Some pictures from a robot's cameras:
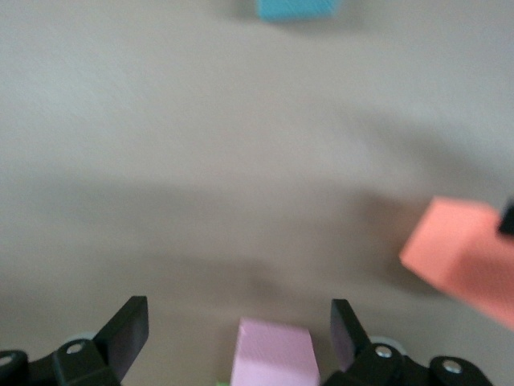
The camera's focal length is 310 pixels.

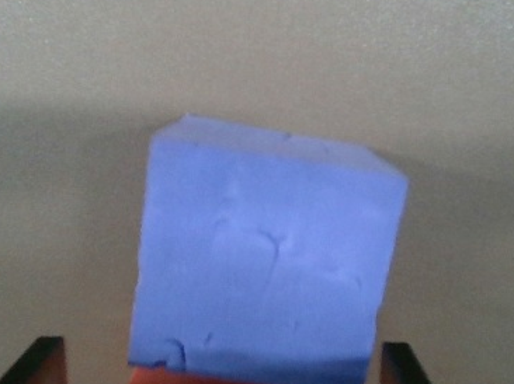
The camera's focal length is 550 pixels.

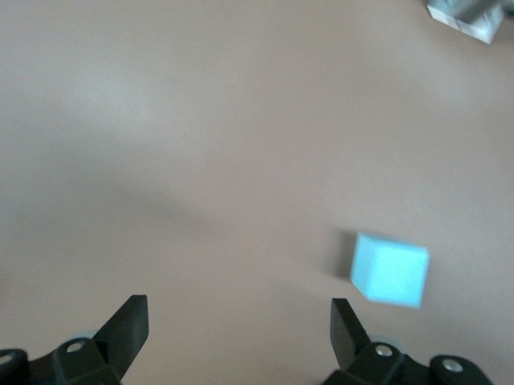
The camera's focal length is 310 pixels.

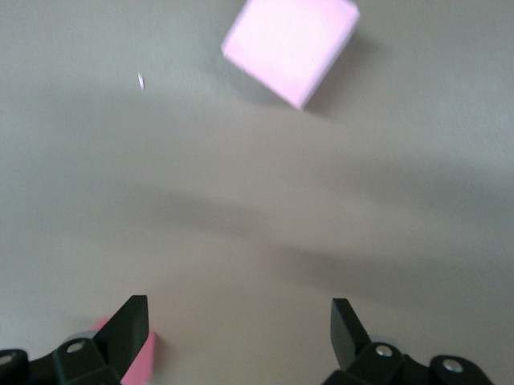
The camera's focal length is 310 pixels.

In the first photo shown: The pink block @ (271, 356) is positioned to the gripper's right.
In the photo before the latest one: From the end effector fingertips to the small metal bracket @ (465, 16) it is 16.8 inches.
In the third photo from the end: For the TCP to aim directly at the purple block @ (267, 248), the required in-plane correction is 0.5 inches right and 1.8 inches up.
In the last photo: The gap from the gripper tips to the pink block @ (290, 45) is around 6.2 inches.
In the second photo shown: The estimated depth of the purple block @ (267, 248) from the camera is 5.1 inches.
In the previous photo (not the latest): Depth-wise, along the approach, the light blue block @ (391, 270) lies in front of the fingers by 6.7 inches.
